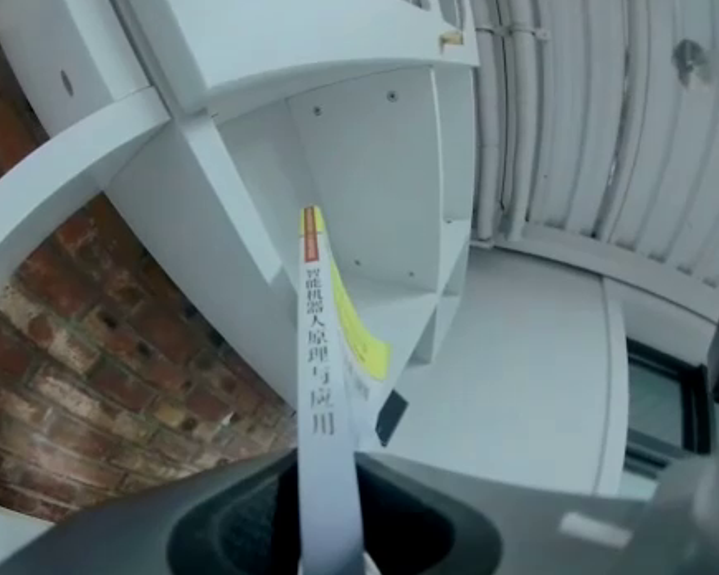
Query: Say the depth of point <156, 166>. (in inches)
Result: The depth is 4.2 inches.
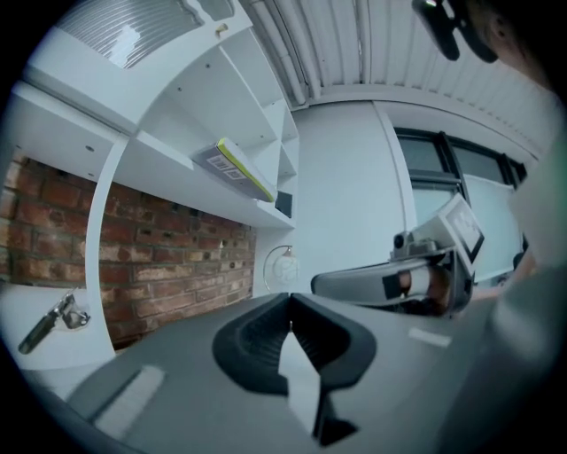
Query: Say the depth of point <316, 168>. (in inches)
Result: The depth is 41.5 inches.
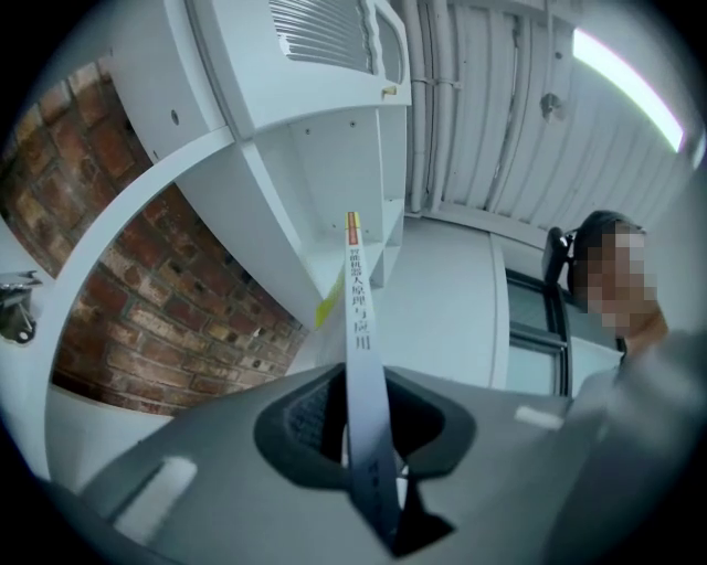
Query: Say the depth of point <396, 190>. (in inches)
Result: The depth is 26.5 inches.
